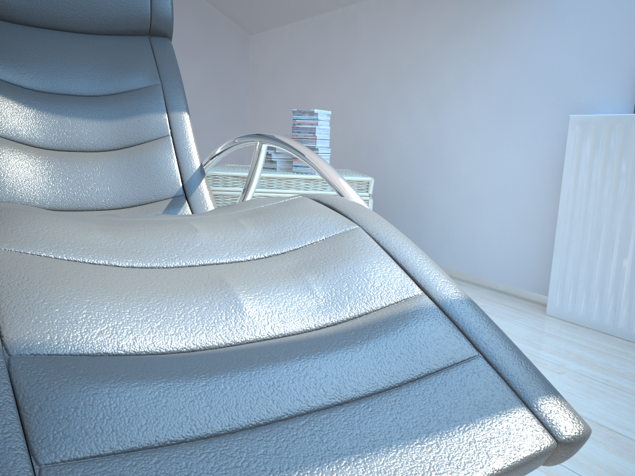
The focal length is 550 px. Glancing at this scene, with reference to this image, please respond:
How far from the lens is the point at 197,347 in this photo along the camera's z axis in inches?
24.1

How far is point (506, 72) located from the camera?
8.16ft

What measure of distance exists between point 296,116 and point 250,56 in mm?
2330

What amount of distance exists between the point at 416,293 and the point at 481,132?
80.4 inches

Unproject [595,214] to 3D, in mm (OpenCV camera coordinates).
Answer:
(1035, -87, 2051)

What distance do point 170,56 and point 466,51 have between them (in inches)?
59.6

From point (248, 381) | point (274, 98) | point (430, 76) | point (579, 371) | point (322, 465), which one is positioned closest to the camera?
point (322, 465)

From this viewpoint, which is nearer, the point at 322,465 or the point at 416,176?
the point at 322,465

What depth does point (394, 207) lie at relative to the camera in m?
3.18

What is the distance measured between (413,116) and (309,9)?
1.26 m

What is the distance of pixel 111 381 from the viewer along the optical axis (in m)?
0.50

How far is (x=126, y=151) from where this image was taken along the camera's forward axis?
1.58 meters

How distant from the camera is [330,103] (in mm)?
3653

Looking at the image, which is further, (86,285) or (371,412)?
(86,285)

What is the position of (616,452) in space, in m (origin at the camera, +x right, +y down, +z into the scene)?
(0.66, 0.48, 1.22)

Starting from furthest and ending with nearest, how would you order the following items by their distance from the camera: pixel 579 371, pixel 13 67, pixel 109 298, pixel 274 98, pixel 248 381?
pixel 274 98
pixel 579 371
pixel 13 67
pixel 109 298
pixel 248 381

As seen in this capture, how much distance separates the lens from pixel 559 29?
7.42 ft

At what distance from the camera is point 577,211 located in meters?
2.11

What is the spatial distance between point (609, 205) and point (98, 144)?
175 cm

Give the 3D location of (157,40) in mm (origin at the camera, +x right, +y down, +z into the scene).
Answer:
(-534, -661, 1840)

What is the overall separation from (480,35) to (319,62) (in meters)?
1.40

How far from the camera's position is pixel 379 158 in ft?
10.7

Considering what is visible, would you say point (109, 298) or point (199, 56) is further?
point (199, 56)
